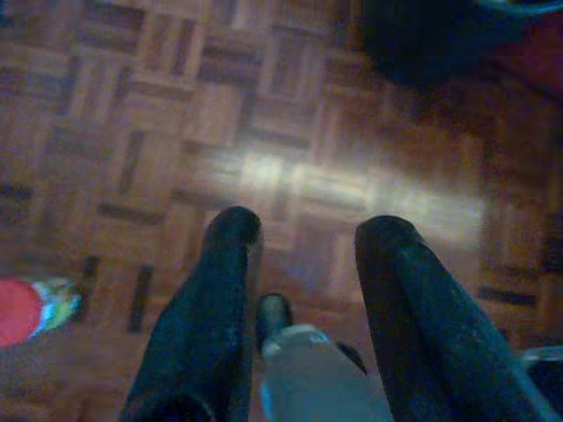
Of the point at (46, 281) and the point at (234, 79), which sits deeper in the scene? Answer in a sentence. I think the point at (234, 79).
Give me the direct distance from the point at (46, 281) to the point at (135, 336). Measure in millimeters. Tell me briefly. Approximately 169 mm.
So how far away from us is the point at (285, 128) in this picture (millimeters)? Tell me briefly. About 676 mm from the camera.
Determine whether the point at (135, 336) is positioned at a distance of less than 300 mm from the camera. no
